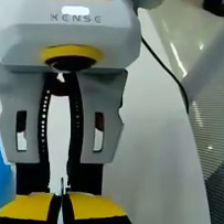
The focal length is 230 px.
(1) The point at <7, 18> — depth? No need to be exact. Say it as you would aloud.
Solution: eight centimetres
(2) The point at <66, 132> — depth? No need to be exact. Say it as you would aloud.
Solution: thirty centimetres
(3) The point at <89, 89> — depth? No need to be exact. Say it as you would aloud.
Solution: fifteen centimetres
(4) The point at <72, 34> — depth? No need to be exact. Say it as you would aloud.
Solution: eight centimetres
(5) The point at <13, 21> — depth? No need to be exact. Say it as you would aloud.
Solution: seven centimetres
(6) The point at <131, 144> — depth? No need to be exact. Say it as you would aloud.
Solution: thirty centimetres
